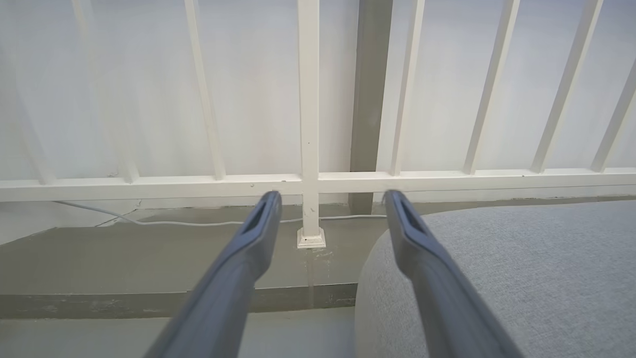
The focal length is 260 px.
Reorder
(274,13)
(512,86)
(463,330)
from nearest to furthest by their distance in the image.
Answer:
(463,330) → (274,13) → (512,86)

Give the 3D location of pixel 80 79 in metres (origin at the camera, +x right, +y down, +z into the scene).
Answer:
(-0.657, -0.275, 0.701)

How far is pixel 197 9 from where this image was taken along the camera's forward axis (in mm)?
462

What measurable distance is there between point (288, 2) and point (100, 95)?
0.48m

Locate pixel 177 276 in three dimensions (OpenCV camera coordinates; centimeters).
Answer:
(-31.4, 21.8, 58.1)

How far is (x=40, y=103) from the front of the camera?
2.284 feet

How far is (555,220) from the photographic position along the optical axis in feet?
0.97

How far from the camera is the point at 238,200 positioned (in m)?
0.88

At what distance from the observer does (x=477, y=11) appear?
696 millimetres

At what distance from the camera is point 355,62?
764 millimetres

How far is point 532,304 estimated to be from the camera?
0.20 m

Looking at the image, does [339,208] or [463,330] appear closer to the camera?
[463,330]

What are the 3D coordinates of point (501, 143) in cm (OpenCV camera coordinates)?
(63.7, -12.2, 88.3)

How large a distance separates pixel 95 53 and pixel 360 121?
2.016 feet

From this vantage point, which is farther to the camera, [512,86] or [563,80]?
[512,86]

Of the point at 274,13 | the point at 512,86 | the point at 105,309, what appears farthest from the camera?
the point at 512,86

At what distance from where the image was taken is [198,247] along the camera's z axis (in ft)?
2.21

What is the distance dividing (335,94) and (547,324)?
0.73 meters

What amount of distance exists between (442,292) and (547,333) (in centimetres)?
19.9

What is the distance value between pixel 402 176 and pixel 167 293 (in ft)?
1.89

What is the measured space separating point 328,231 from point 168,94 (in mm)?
606

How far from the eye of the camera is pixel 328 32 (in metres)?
0.72

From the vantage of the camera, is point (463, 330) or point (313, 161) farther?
point (313, 161)
